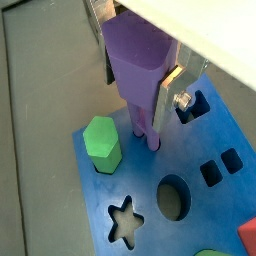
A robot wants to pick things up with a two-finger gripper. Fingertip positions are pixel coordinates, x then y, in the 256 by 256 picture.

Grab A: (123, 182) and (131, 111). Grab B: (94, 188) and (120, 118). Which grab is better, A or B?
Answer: B

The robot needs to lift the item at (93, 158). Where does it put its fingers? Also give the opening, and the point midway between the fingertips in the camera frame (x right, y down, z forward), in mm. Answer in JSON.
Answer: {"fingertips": [[83, 163], [125, 136]], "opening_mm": 60, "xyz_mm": [-26, 20, 204]}

